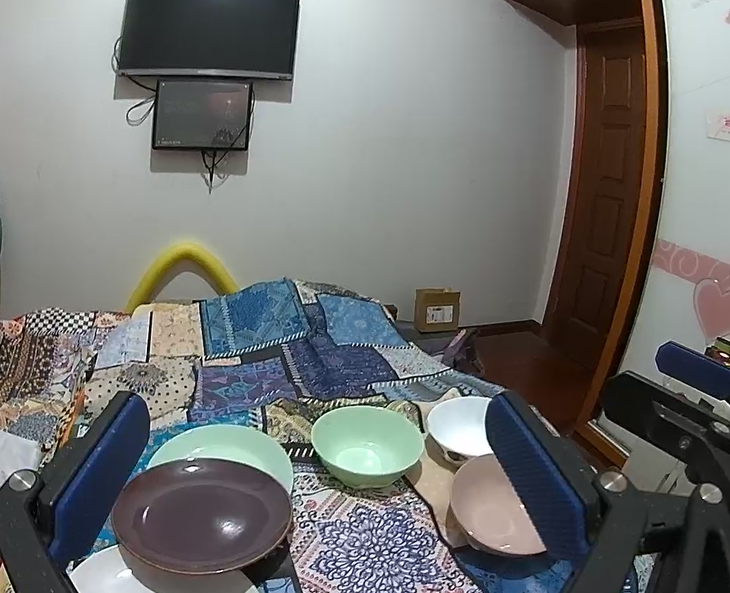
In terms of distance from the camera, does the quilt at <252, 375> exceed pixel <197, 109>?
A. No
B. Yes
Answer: A
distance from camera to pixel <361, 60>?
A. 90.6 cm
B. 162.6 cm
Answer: B
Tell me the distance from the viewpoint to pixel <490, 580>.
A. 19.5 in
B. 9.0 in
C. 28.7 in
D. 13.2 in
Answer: D
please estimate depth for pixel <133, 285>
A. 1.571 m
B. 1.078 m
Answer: A
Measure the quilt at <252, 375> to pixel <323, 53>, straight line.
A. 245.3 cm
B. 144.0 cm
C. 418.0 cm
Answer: B
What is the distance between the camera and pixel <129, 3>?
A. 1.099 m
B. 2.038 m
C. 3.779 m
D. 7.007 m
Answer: A
